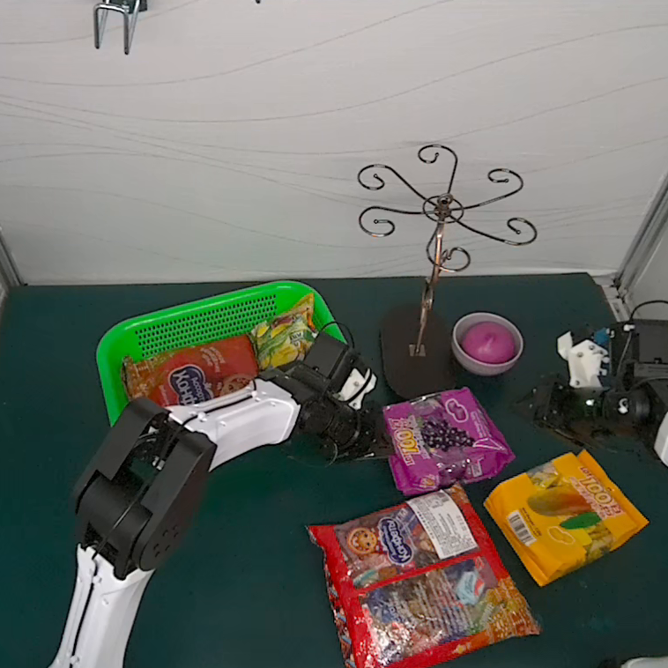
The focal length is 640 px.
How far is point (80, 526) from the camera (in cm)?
56.9
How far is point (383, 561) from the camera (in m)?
0.855
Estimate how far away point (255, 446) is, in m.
0.697
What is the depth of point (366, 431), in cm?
86.2
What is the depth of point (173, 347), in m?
1.095
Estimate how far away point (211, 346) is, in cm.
108.2
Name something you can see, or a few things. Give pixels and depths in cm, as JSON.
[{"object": "purple snack bag", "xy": [443, 441], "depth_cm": 95.8}, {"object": "large red candy bag", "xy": [415, 585], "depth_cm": 82.7}, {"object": "red cookie bag", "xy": [167, 377], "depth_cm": 102.1}, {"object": "green plastic basket", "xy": [233, 316], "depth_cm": 110.8}, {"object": "black metal mug tree", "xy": [419, 344], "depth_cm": 109.9}]
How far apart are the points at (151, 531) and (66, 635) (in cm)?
17.4
